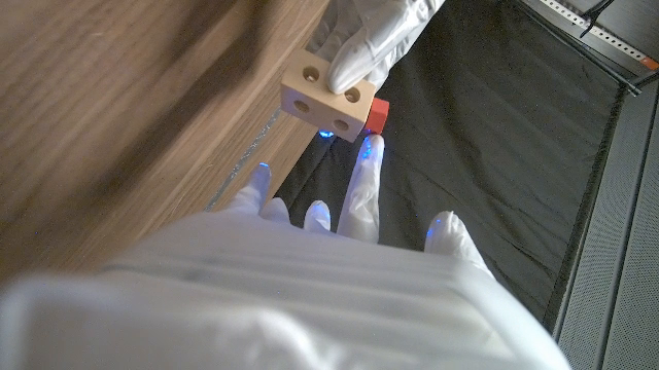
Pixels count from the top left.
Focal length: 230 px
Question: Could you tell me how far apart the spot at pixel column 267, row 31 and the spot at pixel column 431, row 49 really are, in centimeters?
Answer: 69 centimeters

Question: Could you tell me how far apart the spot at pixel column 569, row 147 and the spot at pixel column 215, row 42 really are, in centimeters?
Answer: 103 centimeters

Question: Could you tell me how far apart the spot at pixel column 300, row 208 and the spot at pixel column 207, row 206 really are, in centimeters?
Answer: 29 centimeters

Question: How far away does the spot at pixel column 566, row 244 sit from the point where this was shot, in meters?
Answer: 0.68 meters

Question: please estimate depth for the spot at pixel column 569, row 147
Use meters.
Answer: 0.75 meters

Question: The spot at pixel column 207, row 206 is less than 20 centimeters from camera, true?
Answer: no

